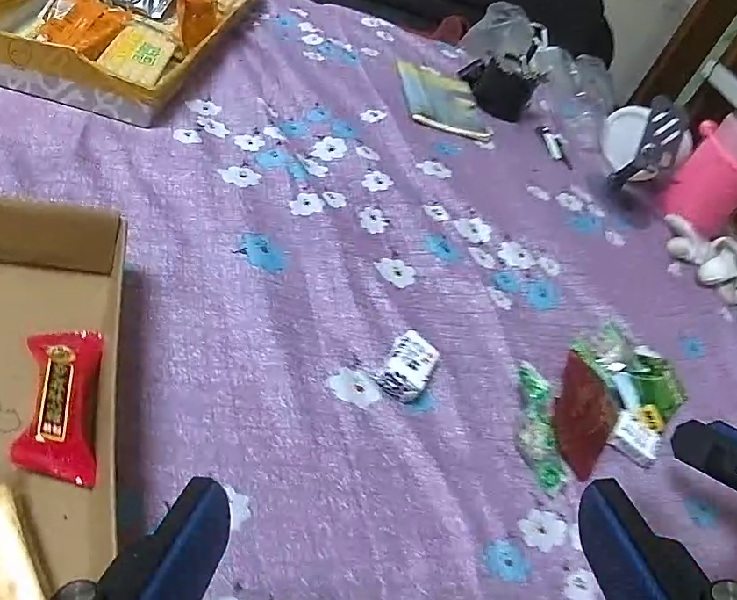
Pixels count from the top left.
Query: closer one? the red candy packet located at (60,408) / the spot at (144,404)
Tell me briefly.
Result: The nearer one is the red candy packet located at (60,408).
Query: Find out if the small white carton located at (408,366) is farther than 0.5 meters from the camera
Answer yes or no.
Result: No.
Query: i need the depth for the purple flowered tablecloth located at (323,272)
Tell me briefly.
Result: I'd estimate 0.297 meters.
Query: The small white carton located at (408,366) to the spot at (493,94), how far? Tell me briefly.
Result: About 0.382 meters apart.
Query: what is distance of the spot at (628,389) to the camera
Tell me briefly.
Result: Its depth is about 0.310 meters.
